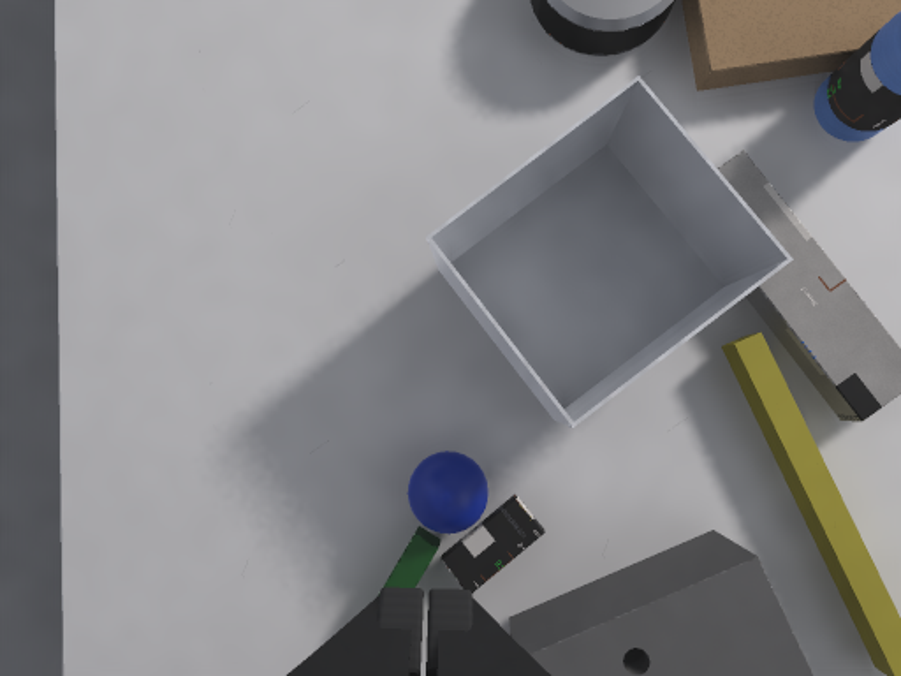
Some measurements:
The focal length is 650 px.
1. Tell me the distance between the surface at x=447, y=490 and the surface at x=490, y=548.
5cm
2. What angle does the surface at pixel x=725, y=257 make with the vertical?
0°
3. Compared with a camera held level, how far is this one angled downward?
84°
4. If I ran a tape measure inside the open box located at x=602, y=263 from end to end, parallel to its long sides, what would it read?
12cm
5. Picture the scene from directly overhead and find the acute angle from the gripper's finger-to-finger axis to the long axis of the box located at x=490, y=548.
41°
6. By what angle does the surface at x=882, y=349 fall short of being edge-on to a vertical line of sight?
90°
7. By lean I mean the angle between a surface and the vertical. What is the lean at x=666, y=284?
90°
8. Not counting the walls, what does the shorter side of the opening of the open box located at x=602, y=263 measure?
11cm
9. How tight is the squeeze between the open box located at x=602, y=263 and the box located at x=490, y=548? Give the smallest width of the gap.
5cm
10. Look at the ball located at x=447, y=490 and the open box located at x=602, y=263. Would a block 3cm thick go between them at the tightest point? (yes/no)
yes
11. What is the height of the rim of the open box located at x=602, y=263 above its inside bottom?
8cm
